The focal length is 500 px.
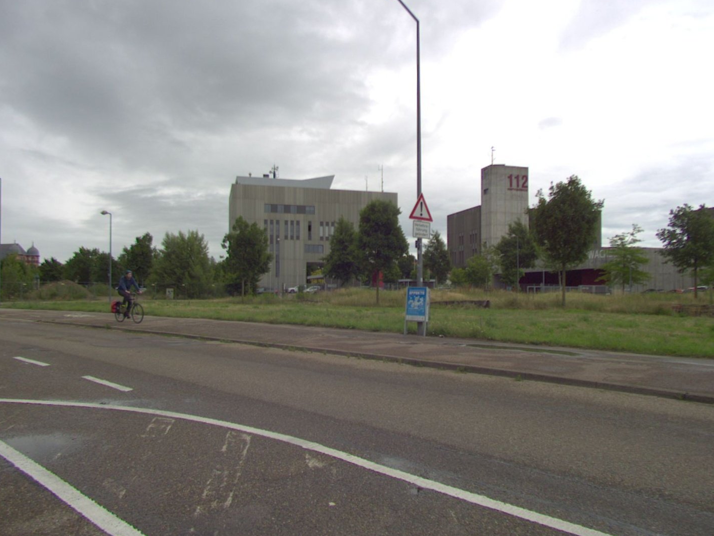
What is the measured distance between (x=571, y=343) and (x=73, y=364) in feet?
33.4

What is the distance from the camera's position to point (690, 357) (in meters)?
9.17

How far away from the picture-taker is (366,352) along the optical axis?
994cm

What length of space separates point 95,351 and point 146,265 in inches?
1493

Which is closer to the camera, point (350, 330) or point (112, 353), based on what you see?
point (112, 353)

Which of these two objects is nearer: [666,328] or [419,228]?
[419,228]

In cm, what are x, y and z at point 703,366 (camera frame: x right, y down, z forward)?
(540, 149, 793)

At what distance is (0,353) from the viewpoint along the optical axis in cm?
1125

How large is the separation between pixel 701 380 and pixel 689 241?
31505 mm

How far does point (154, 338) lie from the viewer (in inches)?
571

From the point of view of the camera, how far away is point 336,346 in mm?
11070

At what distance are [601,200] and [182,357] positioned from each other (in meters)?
23.1

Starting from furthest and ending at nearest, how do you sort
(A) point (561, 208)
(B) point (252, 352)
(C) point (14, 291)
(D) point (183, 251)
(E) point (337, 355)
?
(D) point (183, 251)
(C) point (14, 291)
(A) point (561, 208)
(B) point (252, 352)
(E) point (337, 355)

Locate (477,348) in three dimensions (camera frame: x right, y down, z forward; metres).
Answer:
(2.52, 1.64, 10.55)

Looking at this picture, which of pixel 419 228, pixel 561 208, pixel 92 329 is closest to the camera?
pixel 419 228

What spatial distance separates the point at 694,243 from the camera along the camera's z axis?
33.6m

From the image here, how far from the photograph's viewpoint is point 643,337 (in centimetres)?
1165

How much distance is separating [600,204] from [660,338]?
627 inches

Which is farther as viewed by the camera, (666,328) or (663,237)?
(663,237)

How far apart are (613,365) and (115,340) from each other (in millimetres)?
12724

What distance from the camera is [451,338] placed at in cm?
1258

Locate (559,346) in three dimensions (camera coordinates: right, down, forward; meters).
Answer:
(4.33, 1.63, 10.79)

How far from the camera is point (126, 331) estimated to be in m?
16.4
